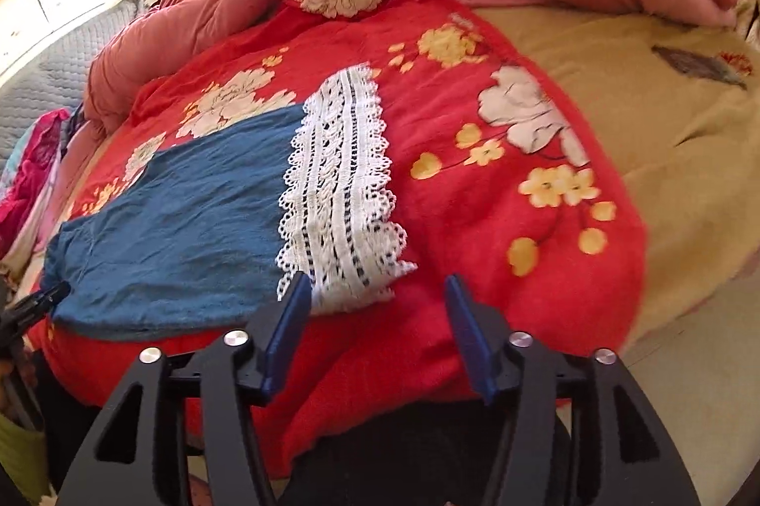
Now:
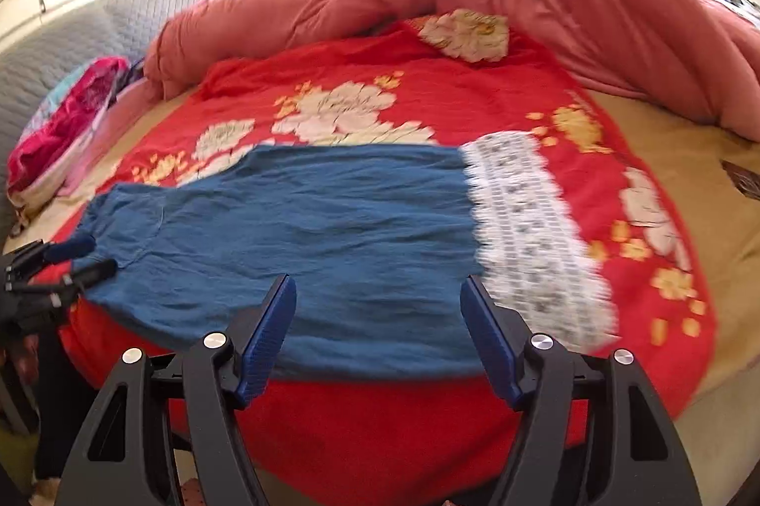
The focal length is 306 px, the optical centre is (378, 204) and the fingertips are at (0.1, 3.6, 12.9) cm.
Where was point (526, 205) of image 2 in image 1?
[333, 136]
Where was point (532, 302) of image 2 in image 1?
[315, 237]
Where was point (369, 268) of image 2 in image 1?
[200, 233]
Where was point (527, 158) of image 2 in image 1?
[353, 90]
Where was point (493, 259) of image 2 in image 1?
[292, 199]
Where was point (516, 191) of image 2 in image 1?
[330, 125]
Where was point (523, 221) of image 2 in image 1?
[326, 153]
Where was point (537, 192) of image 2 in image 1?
[347, 120]
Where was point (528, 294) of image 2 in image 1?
[311, 229]
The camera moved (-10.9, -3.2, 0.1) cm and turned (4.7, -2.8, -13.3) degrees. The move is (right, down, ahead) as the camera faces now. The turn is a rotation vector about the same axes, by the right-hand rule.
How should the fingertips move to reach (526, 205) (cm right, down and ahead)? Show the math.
Match in image 1: (333, 136)
Lens distortion: too large to triangulate
Depth by eye: about 19.1 cm
Right of the camera: about 10.1 cm
Down from the camera: about 0.1 cm
From the fingertips = (right, down, depth) - fingertips = (10.1, 0.1, 19.1) - (0.1, 3.6, 12.9) = (10.0, -3.5, 6.2) cm
Between the fingers? no
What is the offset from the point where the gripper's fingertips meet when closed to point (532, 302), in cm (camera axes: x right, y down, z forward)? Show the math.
Match in image 1: (315, 237)
Lens distortion: too large to triangulate
Depth by eye: about 14.0 cm
Right of the camera: about 8.1 cm
Down from the camera: about 5.1 cm
From the fingertips = (right, down, depth) - fingertips = (8.1, 5.1, 14.0) - (0.1, 3.6, 12.9) = (8.0, 1.5, 1.1) cm
Between the fingers? no
